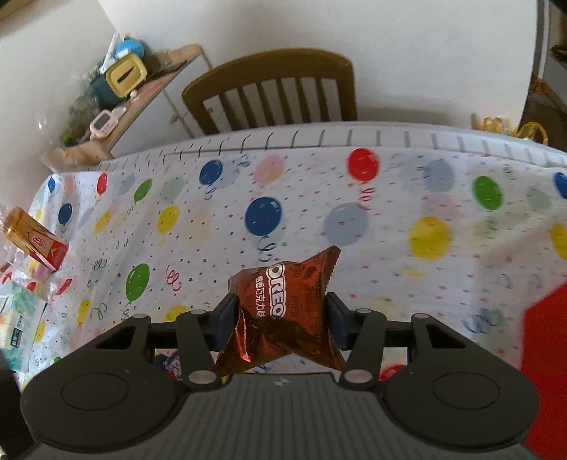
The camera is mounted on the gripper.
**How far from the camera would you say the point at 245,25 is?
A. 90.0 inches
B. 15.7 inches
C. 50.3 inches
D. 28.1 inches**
D. 28.1 inches

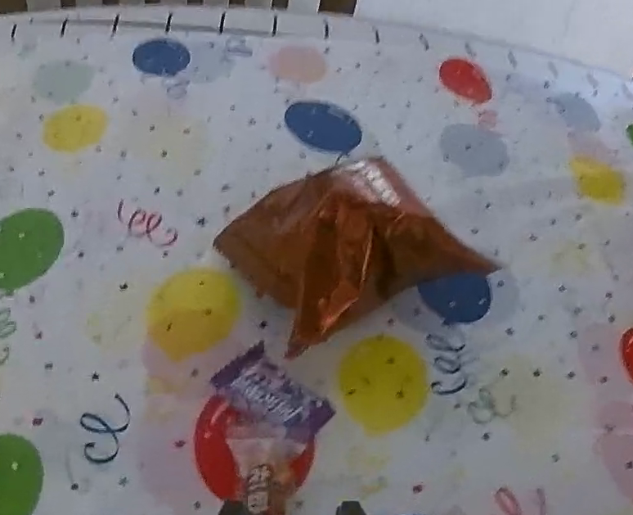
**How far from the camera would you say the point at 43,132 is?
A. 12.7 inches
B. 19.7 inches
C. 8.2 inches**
A. 12.7 inches

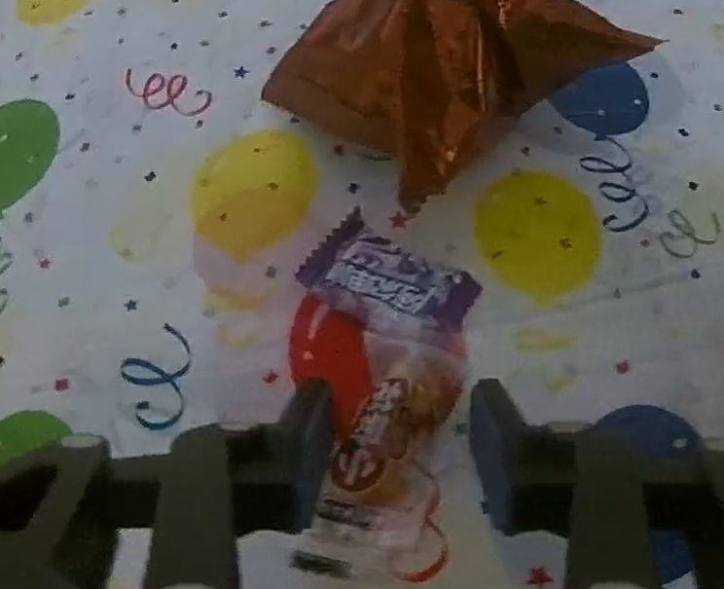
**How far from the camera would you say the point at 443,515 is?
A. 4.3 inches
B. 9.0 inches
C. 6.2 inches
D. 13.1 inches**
C. 6.2 inches

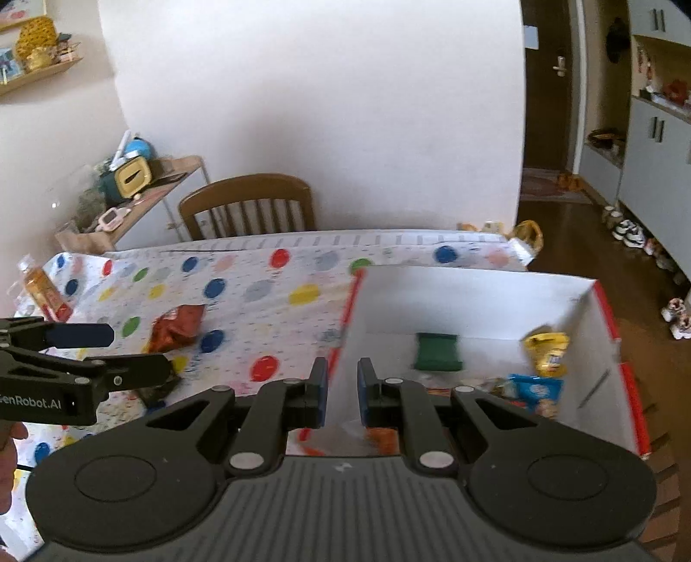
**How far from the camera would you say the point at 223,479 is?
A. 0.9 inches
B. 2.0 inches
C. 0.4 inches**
B. 2.0 inches

